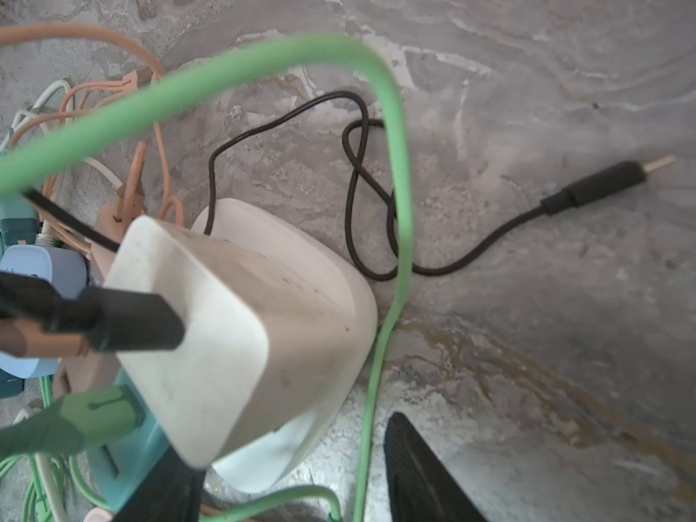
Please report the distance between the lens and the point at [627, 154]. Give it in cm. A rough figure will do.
11
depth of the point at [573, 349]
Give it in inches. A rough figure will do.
4
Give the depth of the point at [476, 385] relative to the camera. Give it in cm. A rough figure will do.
12
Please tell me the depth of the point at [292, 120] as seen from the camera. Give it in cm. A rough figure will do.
16
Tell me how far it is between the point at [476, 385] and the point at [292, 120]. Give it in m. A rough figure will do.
0.14
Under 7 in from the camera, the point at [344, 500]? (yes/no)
yes
